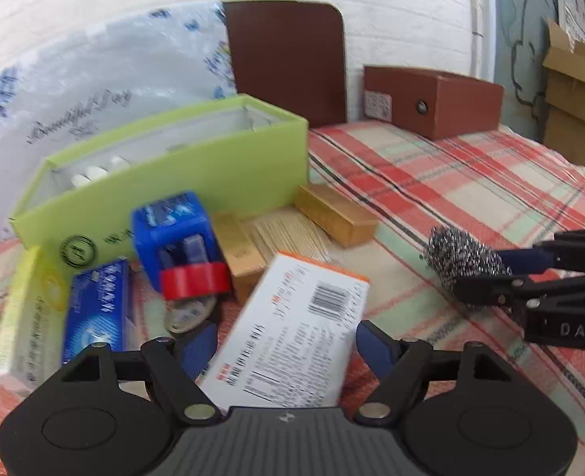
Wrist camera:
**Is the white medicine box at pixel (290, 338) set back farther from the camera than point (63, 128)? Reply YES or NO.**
NO

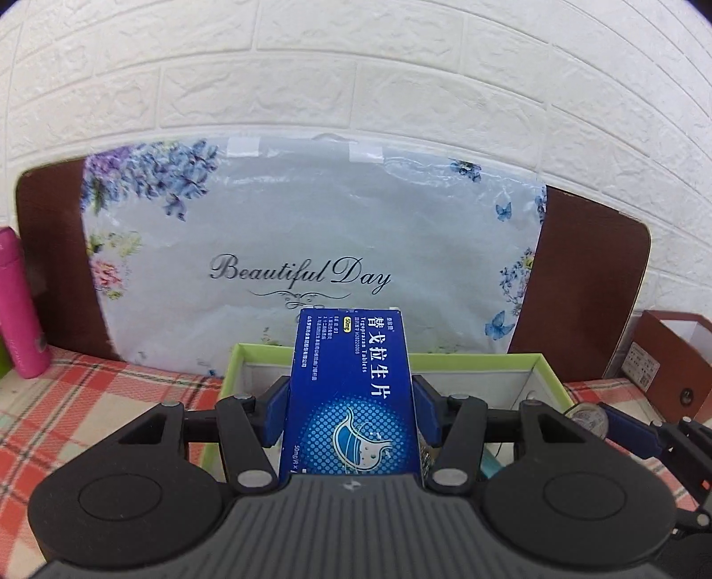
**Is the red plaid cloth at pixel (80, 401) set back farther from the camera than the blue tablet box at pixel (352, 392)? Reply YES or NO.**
YES

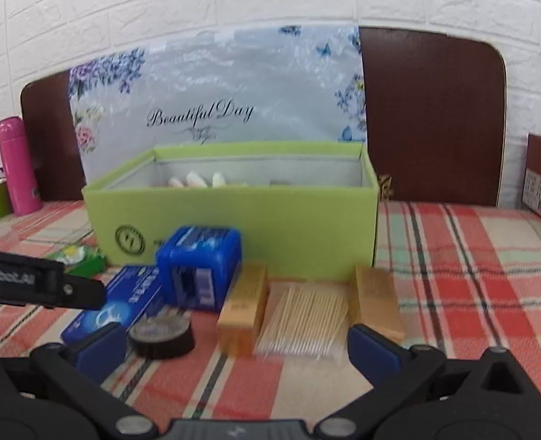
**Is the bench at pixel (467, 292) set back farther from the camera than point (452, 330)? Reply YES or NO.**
YES

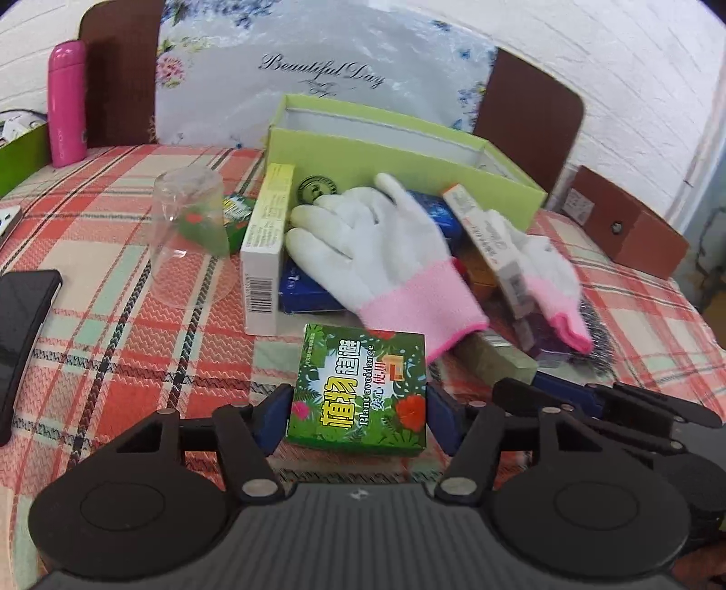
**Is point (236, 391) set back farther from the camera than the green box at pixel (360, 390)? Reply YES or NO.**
YES

